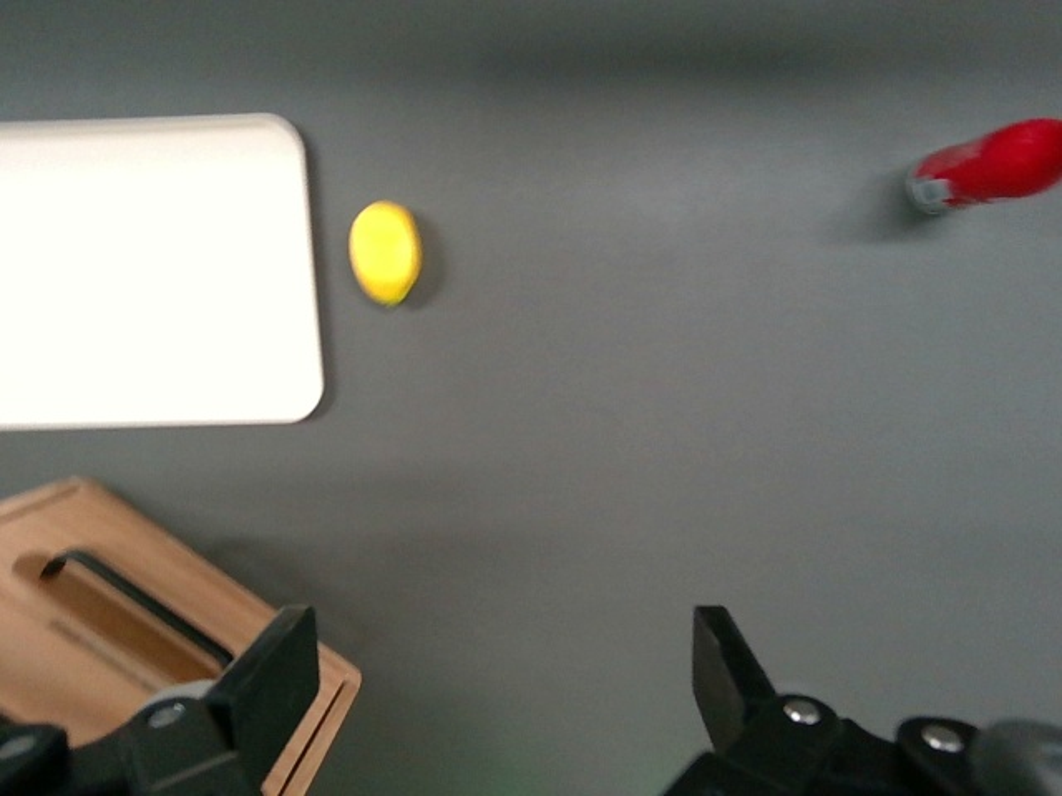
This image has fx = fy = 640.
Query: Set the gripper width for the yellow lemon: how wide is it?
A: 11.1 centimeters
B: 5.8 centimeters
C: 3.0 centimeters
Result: B
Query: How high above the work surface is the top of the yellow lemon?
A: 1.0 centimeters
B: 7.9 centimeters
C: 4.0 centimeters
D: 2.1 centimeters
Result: C
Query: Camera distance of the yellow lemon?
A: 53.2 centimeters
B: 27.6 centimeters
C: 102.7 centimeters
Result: A
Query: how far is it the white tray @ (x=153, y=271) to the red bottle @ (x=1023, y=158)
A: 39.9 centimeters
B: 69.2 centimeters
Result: B
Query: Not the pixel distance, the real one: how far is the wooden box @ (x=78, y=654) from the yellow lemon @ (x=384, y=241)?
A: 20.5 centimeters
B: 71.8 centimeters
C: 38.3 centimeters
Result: C
